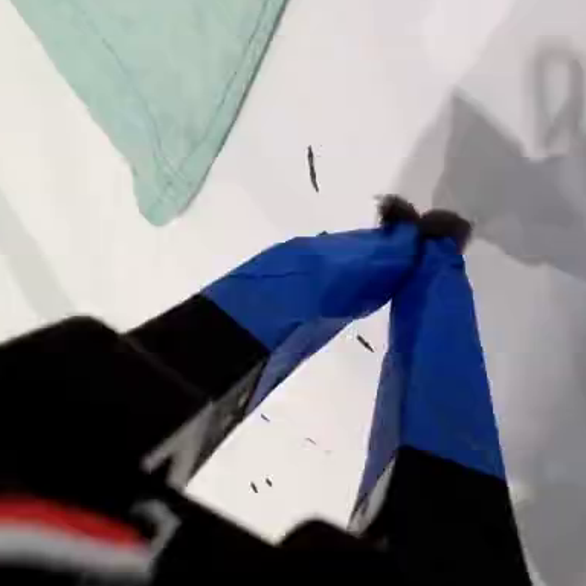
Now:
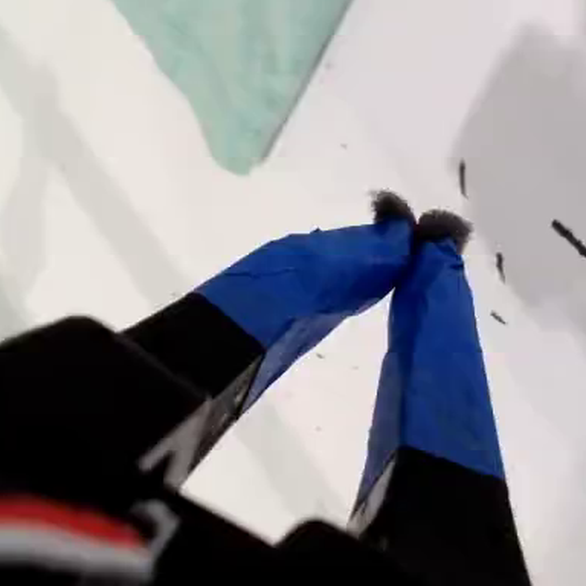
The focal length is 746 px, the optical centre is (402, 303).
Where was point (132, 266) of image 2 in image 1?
[34, 298]
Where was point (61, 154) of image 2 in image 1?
out of view
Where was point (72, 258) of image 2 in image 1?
out of view
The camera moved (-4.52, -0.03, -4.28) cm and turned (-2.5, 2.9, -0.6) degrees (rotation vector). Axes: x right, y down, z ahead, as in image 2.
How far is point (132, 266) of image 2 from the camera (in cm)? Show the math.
In image 1: (34, 298)
Lens distortion: small
Without the rotation = (34, 298) rotated by (2.5, -2.9, 0.6) degrees = (-14, 261)
Shift in x = -14 - 132 = -146 px
Pixels from centre = -14 - 402 = -416 px
Depth = (focal length · move right - pixels from centre · move ahead) / shift = (746 · (-4.52) - (-416) · (-4.28)) / (-146) = (-3371.92 - 1780.48) / (-146) = -5152.4 / (-146) = 35.3 cm
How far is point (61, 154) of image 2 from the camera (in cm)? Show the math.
In image 1: out of view, so can't triangulate
Estimated depth ≈ 37.2 cm
